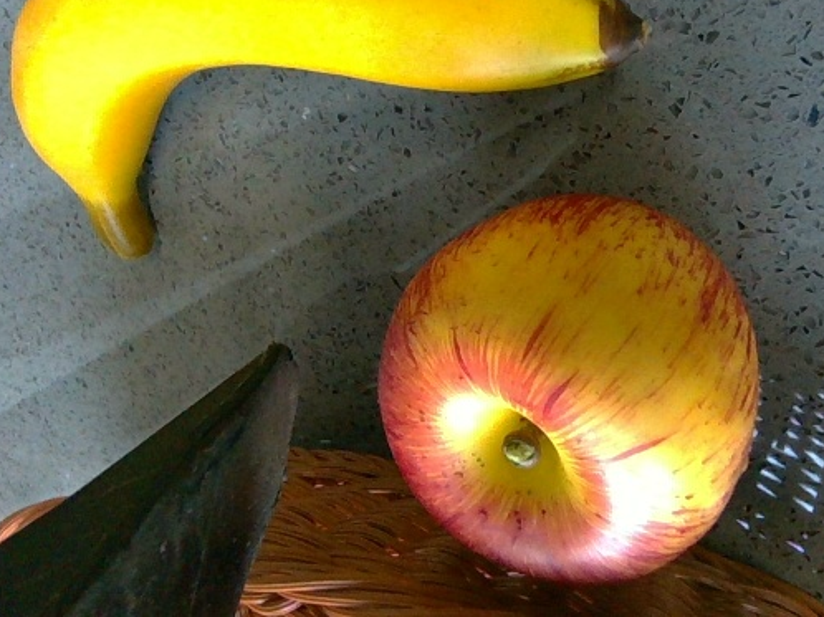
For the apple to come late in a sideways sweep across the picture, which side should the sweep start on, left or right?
left
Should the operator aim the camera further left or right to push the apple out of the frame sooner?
left
